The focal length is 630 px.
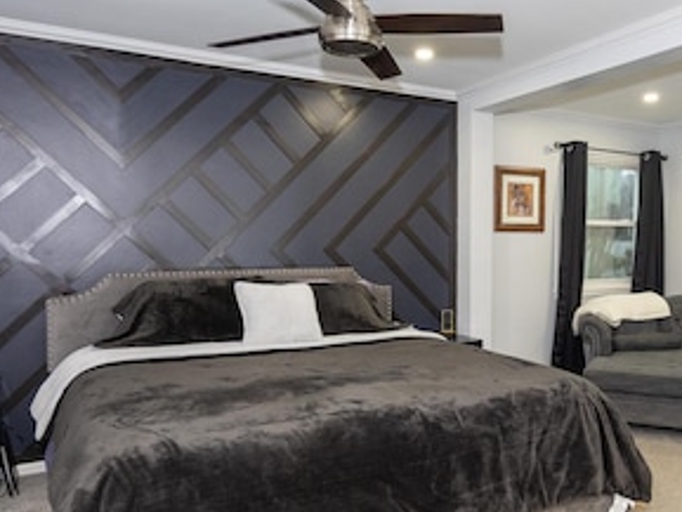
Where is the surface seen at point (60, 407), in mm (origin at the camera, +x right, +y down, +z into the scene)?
(-1192, 664, 2964)

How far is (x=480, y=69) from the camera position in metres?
4.15

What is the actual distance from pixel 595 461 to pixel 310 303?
1.86 metres

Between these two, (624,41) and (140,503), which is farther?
(624,41)

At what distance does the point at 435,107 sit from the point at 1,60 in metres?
2.77

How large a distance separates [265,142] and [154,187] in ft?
2.47

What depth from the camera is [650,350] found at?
4377mm

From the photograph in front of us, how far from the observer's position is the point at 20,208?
12.5ft

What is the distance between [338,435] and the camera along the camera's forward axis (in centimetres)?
206

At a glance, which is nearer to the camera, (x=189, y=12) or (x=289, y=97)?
(x=189, y=12)

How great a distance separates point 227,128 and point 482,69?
5.63 feet

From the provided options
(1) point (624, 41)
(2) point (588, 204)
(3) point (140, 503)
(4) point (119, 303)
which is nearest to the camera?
(3) point (140, 503)

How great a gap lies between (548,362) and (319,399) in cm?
348

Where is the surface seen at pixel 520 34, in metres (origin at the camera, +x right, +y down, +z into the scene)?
(1.03, -1.25, 3.45)

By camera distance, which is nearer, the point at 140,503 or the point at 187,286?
the point at 140,503

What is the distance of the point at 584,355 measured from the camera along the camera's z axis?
15.6 feet

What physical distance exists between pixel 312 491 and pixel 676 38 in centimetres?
275

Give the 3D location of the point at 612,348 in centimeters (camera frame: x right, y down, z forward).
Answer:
(201, 68, 437)

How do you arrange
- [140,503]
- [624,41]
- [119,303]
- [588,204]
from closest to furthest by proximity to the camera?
[140,503] → [624,41] → [119,303] → [588,204]

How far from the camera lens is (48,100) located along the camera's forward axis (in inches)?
152

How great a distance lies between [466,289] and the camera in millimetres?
4835

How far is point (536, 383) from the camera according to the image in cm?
248

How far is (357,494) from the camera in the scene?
2030 millimetres
